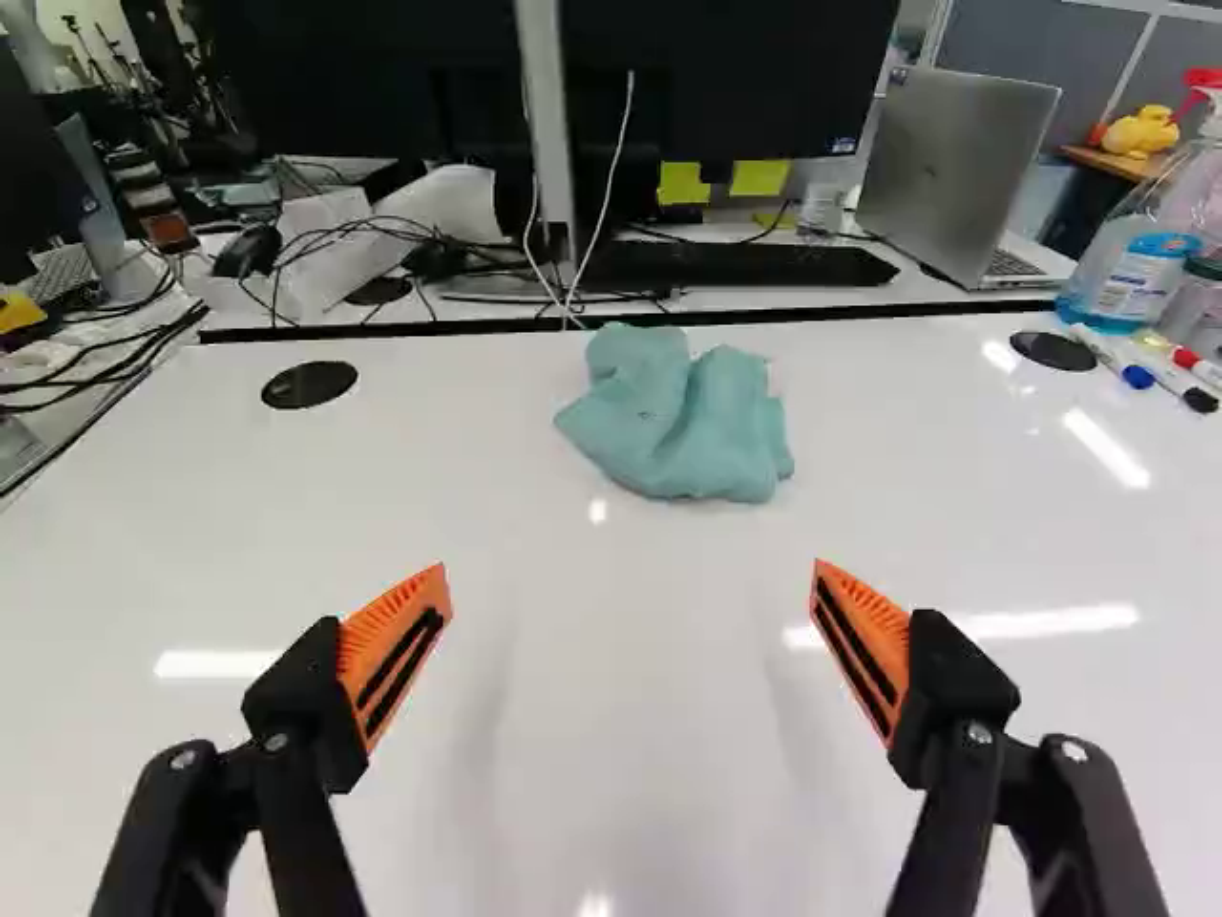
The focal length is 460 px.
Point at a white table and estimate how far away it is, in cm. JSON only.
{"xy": [575, 755], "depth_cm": 22.3}
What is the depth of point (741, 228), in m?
0.81
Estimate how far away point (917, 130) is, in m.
0.65
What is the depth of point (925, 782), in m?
0.11
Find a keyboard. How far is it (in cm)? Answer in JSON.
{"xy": [745, 264], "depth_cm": 63.4}
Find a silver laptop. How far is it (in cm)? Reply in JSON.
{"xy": [965, 161], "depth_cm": 58.5}
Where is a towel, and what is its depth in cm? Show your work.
Pixel: (686, 426)
Edge pixels: (587, 389), (791, 454)
Apparent size = sqrt((791 - 587)**2 + (454 - 389)**2) = 214 px
Physical size ~ 18.7 cm
Distance = focal length * physical size / apparent size = 460 * 18.7 / 214 = 40.2 cm
